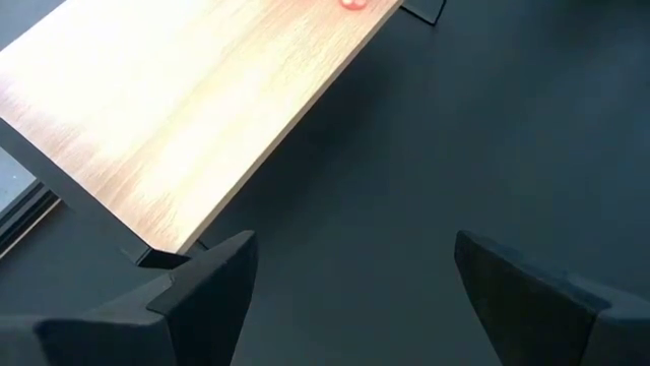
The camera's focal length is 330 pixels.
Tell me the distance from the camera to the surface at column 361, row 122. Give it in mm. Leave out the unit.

380

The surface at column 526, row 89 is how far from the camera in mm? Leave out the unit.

394

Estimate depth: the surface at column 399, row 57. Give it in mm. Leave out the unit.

404

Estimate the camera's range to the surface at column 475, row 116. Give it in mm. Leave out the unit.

384

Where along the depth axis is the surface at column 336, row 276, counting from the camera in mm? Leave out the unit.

333

